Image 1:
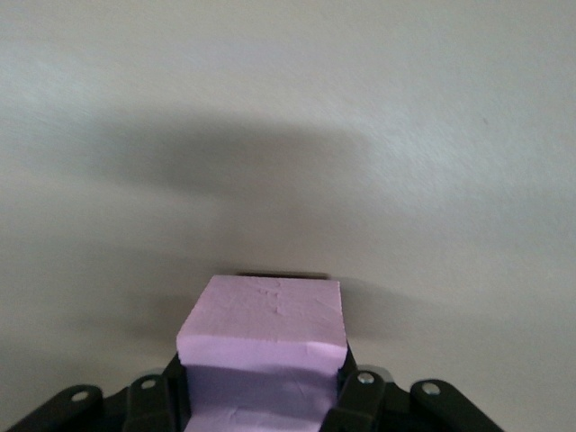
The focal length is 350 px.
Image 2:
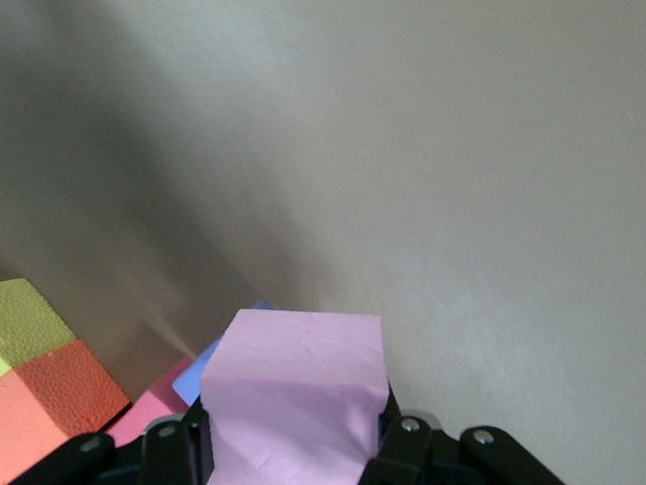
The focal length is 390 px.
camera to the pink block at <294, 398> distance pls 121 mm
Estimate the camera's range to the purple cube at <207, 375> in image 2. 122 mm
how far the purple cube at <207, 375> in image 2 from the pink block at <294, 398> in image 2 28 mm
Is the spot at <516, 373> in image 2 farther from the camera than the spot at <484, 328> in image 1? yes
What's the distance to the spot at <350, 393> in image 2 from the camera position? 121 mm
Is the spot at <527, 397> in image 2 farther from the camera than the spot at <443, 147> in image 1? yes
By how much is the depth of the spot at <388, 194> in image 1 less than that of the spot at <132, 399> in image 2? 109 mm
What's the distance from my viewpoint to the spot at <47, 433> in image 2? 224 mm
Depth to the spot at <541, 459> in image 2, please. 274 mm
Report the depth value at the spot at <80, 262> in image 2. 277 mm
